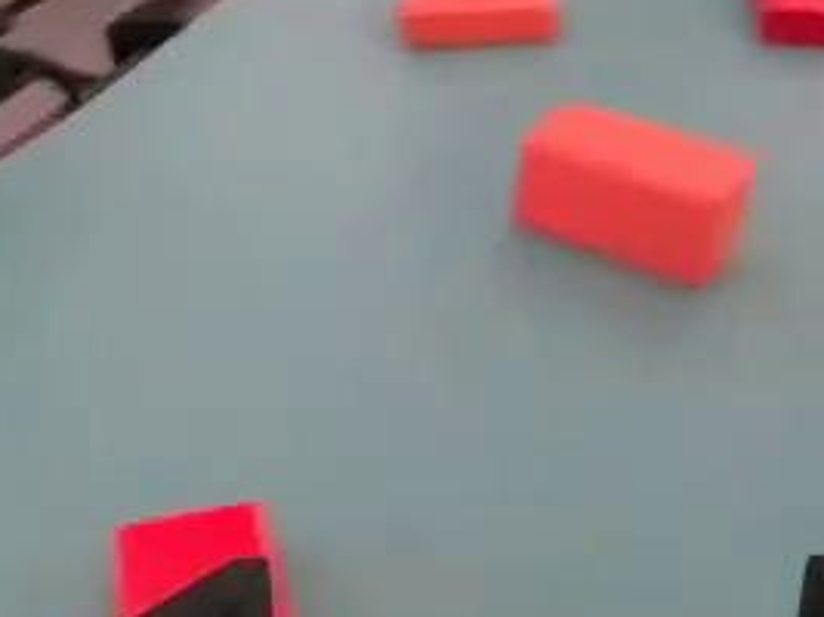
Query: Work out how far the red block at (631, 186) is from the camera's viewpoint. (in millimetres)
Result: 266
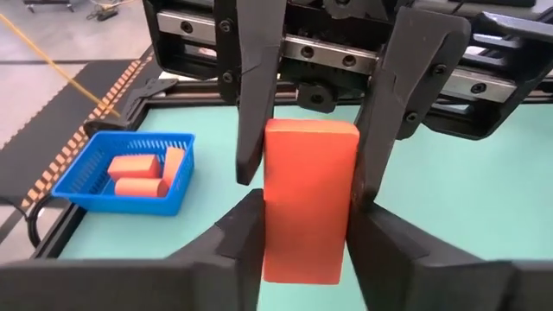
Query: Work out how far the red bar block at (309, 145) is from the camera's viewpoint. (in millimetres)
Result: 101
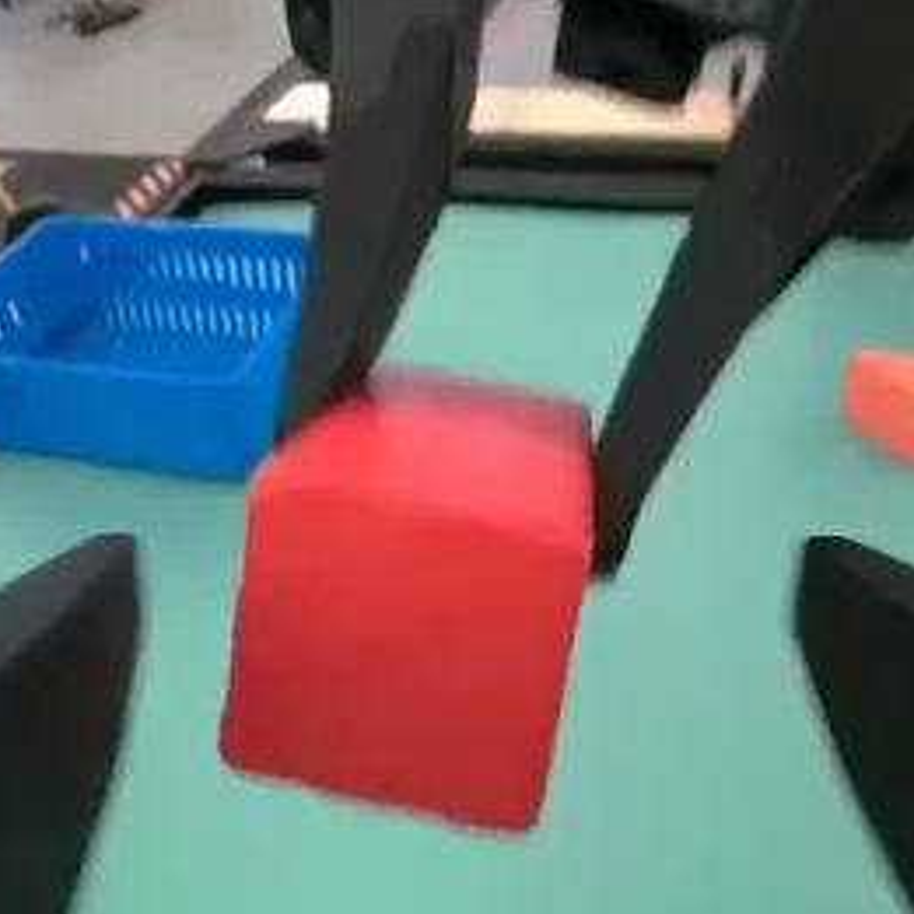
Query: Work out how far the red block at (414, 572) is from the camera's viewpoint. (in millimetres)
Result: 115
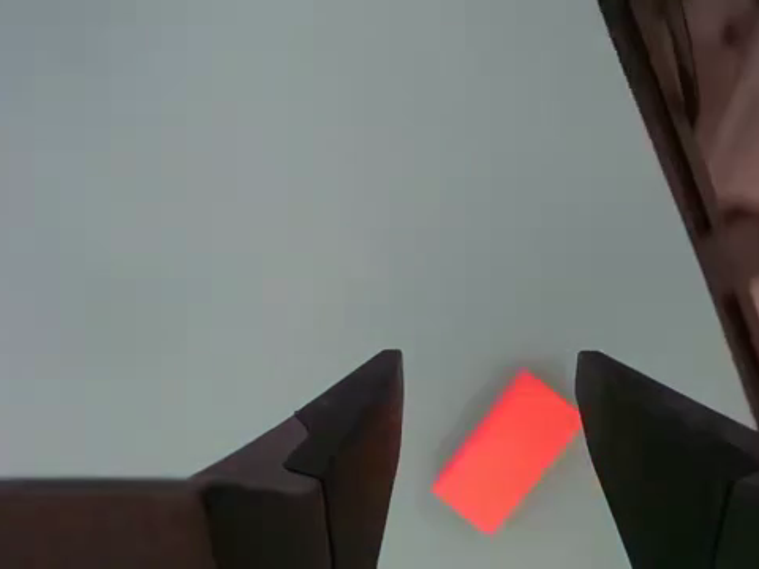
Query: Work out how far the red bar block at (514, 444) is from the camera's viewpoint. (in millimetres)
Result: 230
